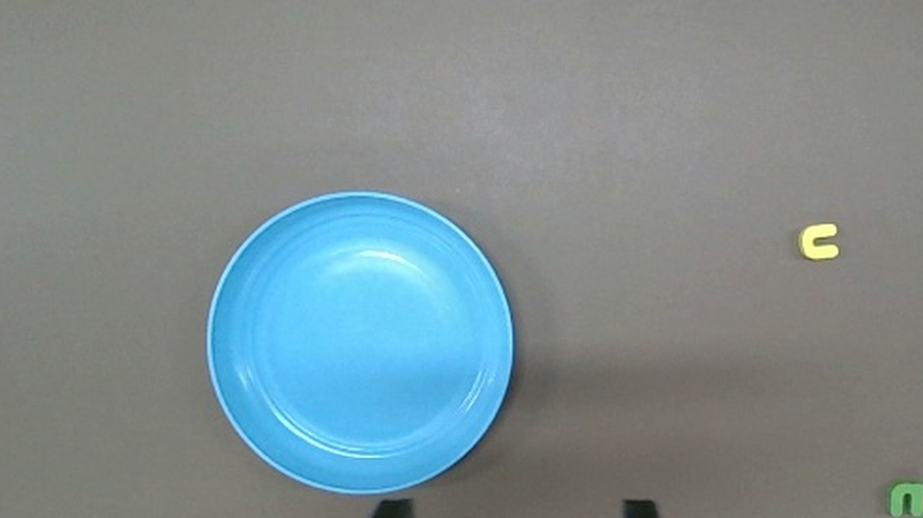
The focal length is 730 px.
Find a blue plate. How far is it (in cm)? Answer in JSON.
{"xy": [360, 334], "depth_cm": 49.0}
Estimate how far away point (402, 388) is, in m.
0.492
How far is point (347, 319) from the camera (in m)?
0.490
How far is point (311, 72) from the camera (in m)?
0.489
